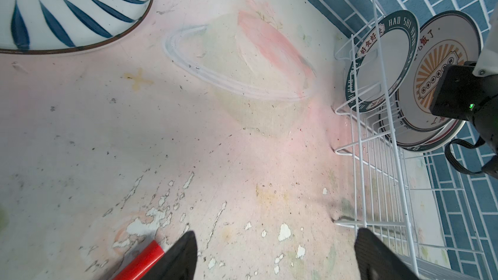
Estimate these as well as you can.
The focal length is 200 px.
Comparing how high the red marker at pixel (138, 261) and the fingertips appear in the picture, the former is lower.
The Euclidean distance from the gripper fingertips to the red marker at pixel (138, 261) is 13.4 cm.
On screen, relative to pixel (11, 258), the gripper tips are higher.
